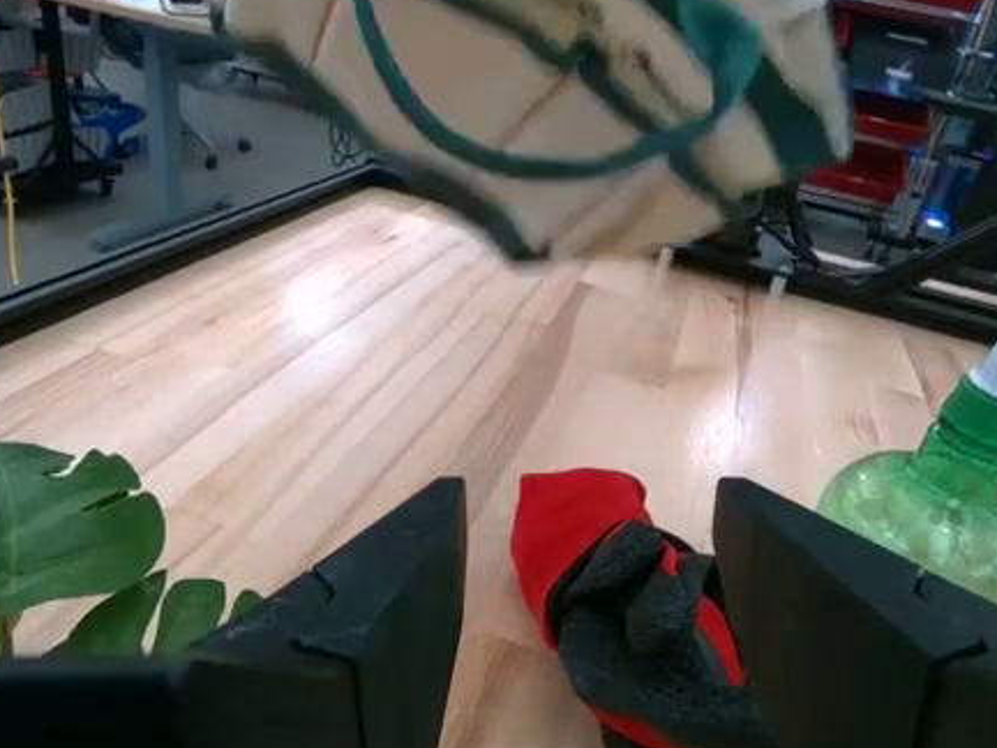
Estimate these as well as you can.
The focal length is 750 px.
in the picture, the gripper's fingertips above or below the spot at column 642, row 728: Above.
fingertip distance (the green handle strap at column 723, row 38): 0.162 meters.
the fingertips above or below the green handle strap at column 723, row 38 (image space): Below.
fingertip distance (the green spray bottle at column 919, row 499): 0.233 meters.
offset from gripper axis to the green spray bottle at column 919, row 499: 0.143 meters to the right, 0.085 meters down.
